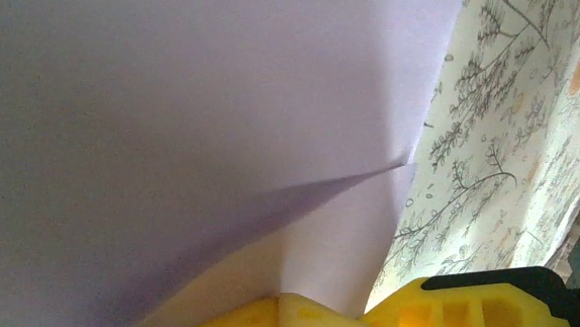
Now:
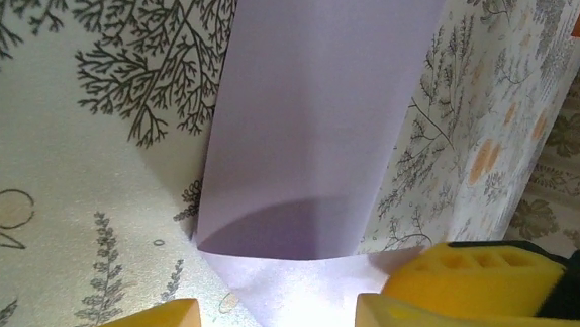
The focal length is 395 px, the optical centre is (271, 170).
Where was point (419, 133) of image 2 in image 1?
[493, 28]
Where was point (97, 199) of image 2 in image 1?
out of view
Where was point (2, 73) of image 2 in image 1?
out of view
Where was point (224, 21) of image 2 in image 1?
out of view
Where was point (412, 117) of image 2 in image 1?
[479, 2]
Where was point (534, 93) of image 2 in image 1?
out of view
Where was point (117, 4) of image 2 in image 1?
out of view
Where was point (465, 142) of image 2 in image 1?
[566, 34]
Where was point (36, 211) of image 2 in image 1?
out of view
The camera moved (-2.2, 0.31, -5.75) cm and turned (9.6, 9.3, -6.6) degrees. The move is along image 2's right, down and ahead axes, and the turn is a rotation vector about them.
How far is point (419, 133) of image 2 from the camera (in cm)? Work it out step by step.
Match in image 1: (493, 28)
Lens distortion: small
Corrected for the turn = (493, 28) rotated by (-9.6, -9.3, 6.6) degrees = (418, 126)
Parallax in y = 126 - 133 = -7 px, too small to triangulate
Depth ≈ 19.0 cm
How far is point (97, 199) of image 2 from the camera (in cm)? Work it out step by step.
Match in image 1: out of view, so can't triangulate
Depth ≈ 7.7 cm
